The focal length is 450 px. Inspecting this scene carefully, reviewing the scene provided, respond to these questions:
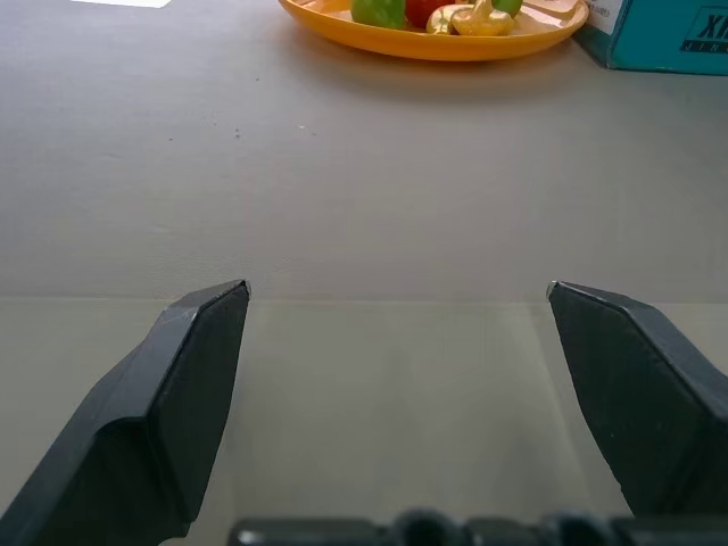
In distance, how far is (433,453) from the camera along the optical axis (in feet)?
0.333

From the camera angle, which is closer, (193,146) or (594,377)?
(594,377)

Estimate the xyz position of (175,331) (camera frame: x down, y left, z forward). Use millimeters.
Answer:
(9, 30, 71)

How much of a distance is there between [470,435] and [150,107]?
0.215 m

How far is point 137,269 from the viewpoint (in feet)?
0.468

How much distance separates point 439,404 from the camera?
11.0cm

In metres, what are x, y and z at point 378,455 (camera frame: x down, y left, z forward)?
(0.041, -0.003, 0.101)

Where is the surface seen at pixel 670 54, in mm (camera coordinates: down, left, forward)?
(-140, -194, 280)

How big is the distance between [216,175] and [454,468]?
142 mm

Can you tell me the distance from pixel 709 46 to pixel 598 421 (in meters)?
0.310

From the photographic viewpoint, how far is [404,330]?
0.127 meters

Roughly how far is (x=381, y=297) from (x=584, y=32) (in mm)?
288

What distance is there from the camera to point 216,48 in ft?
0.941

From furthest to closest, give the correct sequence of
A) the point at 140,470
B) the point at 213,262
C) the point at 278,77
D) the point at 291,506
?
1. the point at 278,77
2. the point at 213,262
3. the point at 291,506
4. the point at 140,470

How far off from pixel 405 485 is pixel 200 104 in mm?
208

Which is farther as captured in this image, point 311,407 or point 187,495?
point 311,407

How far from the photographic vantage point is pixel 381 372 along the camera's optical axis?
117mm

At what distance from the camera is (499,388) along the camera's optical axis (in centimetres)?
11.3

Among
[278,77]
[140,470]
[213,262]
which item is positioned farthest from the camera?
[278,77]

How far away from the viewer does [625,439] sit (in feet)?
0.242

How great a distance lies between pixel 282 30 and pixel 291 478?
31.1cm

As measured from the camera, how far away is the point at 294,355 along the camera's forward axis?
0.119 m
